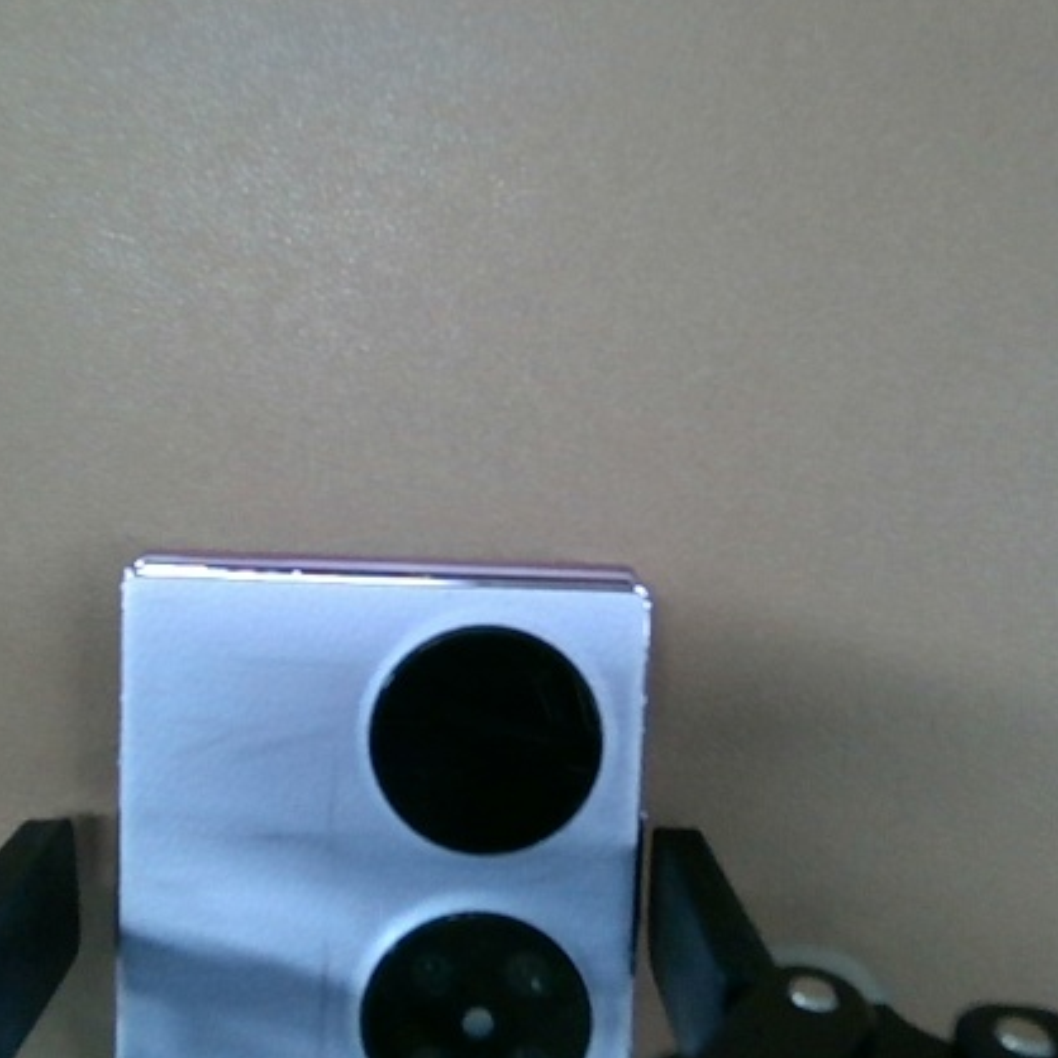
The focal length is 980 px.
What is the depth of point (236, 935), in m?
0.138
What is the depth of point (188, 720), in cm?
13.7
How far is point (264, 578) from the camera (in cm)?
13.6
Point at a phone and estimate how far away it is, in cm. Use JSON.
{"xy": [383, 758], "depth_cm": 13.6}
